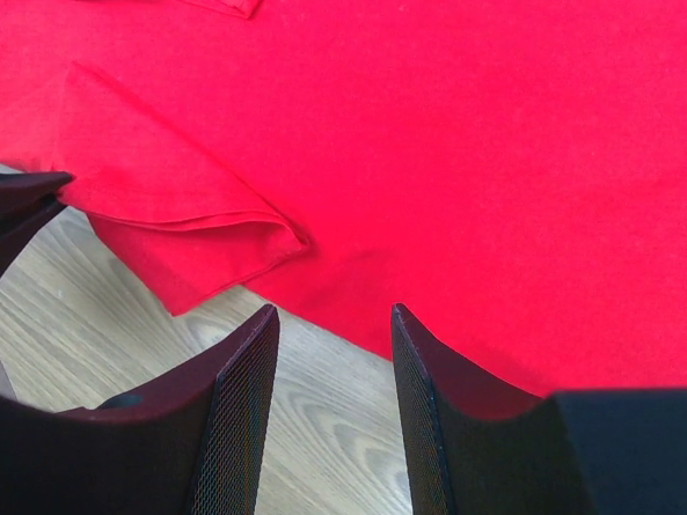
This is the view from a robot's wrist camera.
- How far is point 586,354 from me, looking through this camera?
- About 21.8 cm.
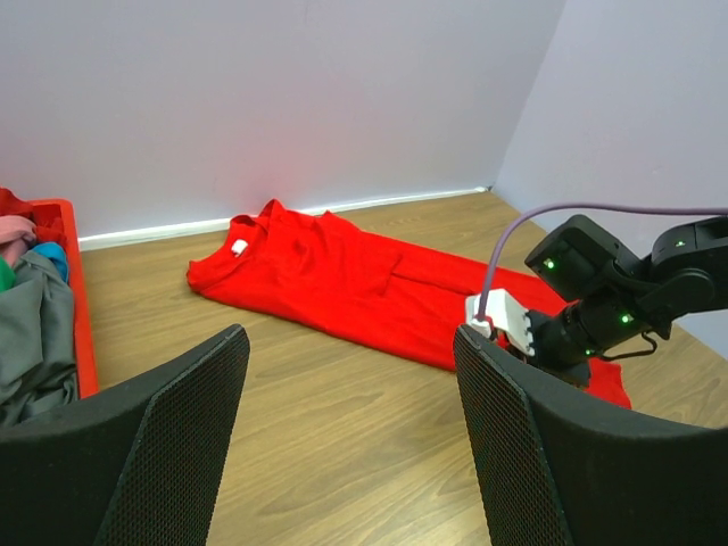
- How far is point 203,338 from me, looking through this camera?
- About 55.1 cm.
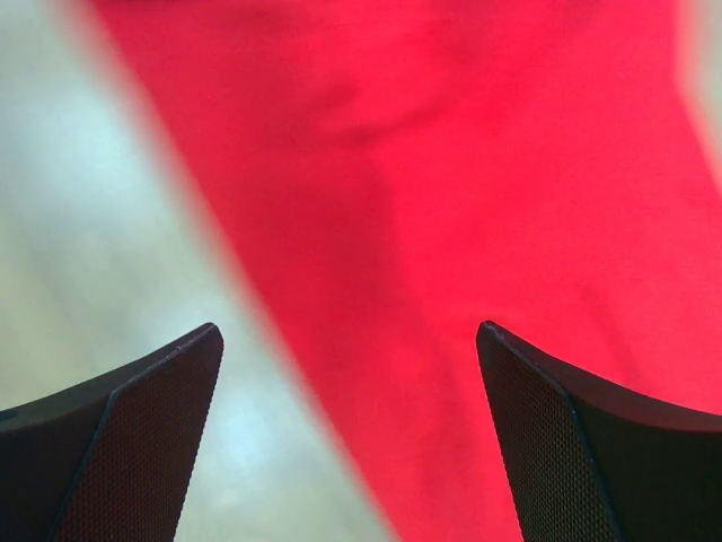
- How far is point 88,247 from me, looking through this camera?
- About 21.6 cm.
